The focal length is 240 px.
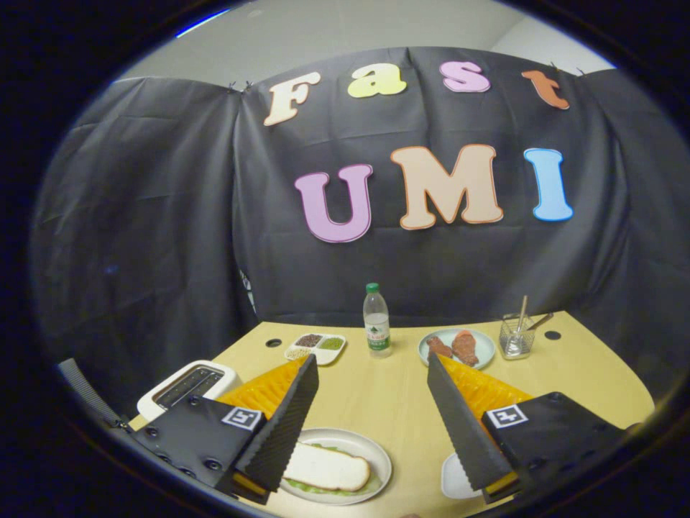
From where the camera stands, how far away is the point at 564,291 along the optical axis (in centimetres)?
59.5

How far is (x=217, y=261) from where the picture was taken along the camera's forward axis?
90.3 cm

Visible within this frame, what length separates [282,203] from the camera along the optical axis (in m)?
0.92

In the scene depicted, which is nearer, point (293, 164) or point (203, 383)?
point (203, 383)

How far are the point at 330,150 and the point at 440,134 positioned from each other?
41.3cm

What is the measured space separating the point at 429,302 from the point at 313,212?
590 millimetres

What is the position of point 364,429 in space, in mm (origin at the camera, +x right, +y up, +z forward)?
(21, -367, 333)

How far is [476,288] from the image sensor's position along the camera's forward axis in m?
0.76

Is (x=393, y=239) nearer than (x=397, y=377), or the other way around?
(x=397, y=377)

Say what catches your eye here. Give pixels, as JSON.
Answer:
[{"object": "white plate", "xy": [374, 450]}, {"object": "toaster", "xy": [182, 385]}]

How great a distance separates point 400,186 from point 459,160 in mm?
241

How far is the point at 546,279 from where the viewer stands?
0.63 metres

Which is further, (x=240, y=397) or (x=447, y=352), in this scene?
(x=447, y=352)

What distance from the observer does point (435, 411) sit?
1.147ft

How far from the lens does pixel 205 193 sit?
34.02 inches

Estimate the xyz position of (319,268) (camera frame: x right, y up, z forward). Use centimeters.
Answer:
(-10.2, -4.3, 93.0)

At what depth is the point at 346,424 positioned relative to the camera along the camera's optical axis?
351 millimetres

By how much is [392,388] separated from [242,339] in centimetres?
59.0
